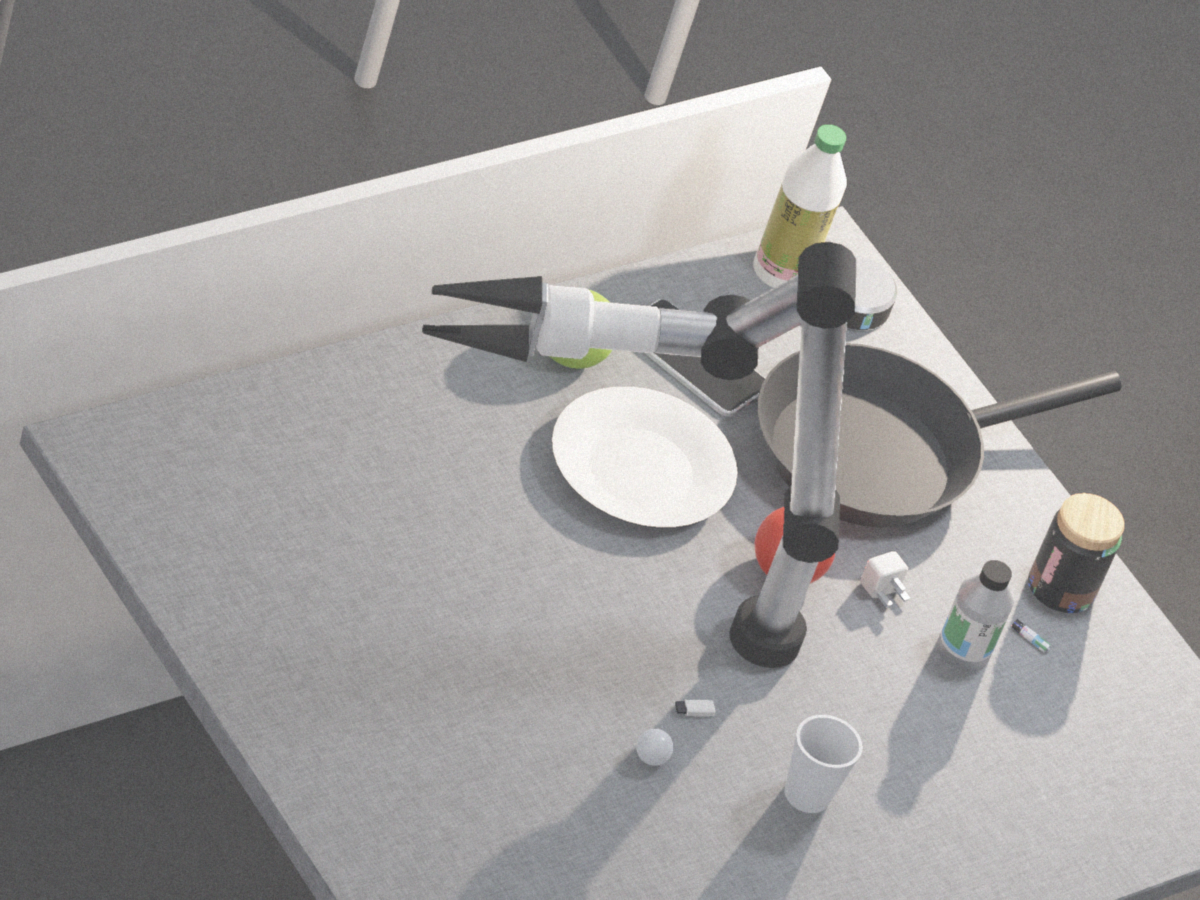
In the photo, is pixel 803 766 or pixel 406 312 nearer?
pixel 803 766

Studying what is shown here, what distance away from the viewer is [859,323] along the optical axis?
18.550 ft

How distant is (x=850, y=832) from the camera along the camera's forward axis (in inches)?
204.01

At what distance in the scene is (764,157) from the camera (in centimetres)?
581.8

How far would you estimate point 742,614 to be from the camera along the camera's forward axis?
5.30 m

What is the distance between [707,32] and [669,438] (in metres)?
1.58

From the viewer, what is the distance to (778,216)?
221.57 inches

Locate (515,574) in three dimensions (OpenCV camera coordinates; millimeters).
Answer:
(-83, 123, 5310)

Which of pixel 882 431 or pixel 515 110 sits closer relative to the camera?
pixel 882 431

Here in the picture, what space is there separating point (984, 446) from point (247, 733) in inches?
36.59

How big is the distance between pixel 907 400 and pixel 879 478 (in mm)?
117

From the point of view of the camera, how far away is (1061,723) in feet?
17.54

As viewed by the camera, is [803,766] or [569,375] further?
[569,375]

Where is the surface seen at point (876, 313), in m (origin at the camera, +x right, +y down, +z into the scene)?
(0.290, -0.143, 5.649)

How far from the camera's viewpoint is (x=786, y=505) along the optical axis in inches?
204.70

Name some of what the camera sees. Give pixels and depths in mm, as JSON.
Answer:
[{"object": "bottle", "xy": [977, 618], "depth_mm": 5311}, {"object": "plate", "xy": [644, 456], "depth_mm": 5459}]

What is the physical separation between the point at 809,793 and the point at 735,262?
0.75 metres

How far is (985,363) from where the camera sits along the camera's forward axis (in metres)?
6.67
